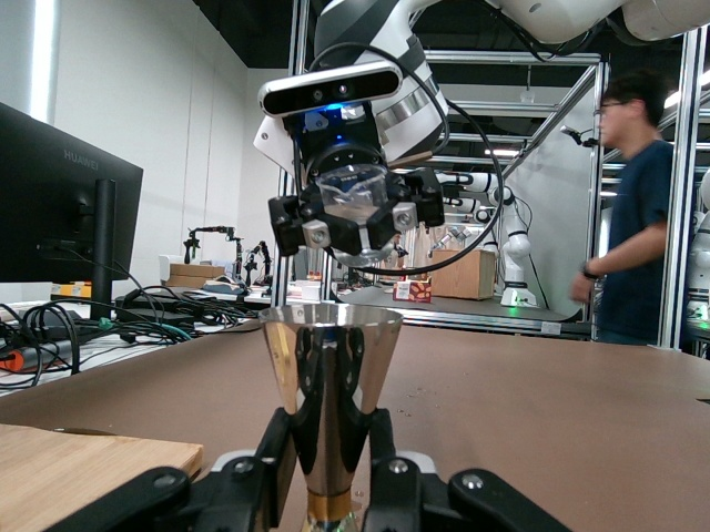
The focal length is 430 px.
### As seen in the photo, which lies farther from the camera: pixel (558, 160) or pixel (158, 512)?
Pixel (558, 160)

### As seen in the photo, which lies farther from the camera: pixel (196, 371) or pixel (138, 453)?
Pixel (196, 371)

### As seen in the photo, which lies farther from the camera: pixel (335, 215) or pixel (541, 262)?
Pixel (541, 262)

### How much distance lies between pixel (541, 262) and pixel (558, 160), point to point?
About 60.1 centimetres

### What's the z-distance of pixel (342, 119) from the camera?
About 36.3 centimetres

### Any idea how far pixel (138, 453) is from pixel (335, 215)?
About 24.8 centimetres

